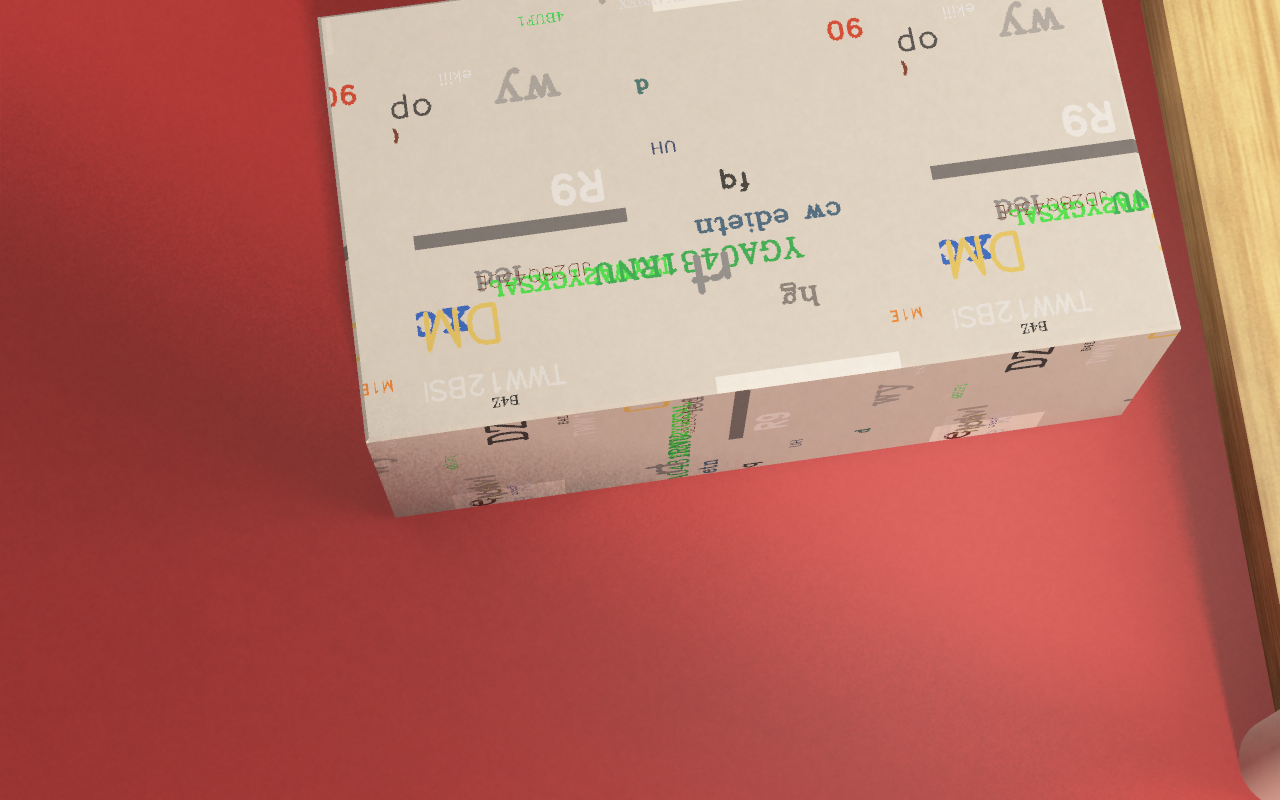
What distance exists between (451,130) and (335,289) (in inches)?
2.70

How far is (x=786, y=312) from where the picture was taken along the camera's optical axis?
445 millimetres

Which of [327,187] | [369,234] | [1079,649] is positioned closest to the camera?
[369,234]

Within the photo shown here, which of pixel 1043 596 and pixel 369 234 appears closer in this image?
pixel 369 234

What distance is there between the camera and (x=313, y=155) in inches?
20.52

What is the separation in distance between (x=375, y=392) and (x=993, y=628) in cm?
15.1

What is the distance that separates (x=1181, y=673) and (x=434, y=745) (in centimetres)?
16.7

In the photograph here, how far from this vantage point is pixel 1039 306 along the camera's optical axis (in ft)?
1.463

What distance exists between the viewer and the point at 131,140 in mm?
522

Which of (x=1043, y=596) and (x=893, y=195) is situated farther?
(x=1043, y=596)

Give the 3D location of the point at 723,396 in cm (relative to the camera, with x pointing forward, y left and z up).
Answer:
(44.3, -1.7, 0.1)

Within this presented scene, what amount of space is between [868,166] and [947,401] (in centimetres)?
5.5

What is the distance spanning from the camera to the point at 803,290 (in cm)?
44.7

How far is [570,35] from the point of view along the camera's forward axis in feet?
1.527

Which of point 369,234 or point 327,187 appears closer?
point 369,234

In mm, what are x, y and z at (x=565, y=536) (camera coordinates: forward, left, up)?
(491, 17, -31)

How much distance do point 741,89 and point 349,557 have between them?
13.8 centimetres

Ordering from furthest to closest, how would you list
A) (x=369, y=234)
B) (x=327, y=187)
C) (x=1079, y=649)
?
(x=327, y=187) → (x=1079, y=649) → (x=369, y=234)

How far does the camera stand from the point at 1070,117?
0.460 m

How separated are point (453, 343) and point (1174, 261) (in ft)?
0.594

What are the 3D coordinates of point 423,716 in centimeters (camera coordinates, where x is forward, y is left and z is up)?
(47.8, 4.8, -7.0)

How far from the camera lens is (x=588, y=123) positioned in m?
0.459

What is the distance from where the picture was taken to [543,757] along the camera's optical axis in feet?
1.560
